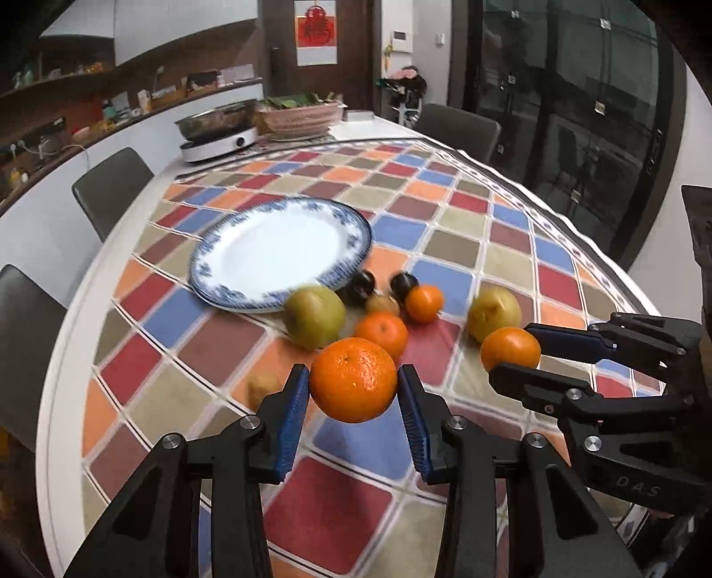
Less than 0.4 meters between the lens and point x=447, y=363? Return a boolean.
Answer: True
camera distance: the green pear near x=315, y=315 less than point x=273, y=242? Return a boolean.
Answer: True
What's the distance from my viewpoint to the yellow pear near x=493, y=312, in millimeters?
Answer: Estimated at 189 millimeters.
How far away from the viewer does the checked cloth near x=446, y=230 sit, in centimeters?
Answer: Close to 33.8 centimeters.
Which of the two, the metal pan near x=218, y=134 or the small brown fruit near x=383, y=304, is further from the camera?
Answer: I think the metal pan.
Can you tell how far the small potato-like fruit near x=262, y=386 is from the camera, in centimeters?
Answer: It's 17.1 centimeters away.
